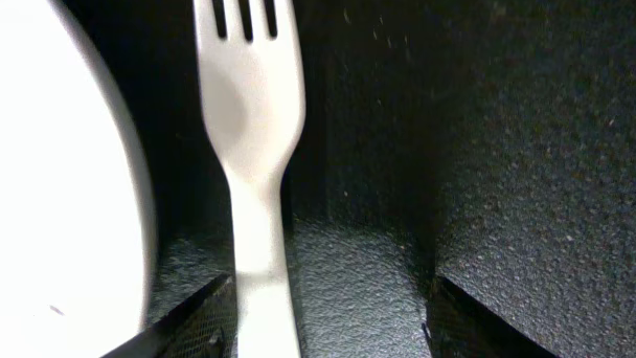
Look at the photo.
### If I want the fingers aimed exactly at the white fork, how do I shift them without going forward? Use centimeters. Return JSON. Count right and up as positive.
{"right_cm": -2.1, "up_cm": 5.8}

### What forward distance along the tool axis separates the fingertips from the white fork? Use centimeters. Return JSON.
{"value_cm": 1.8}

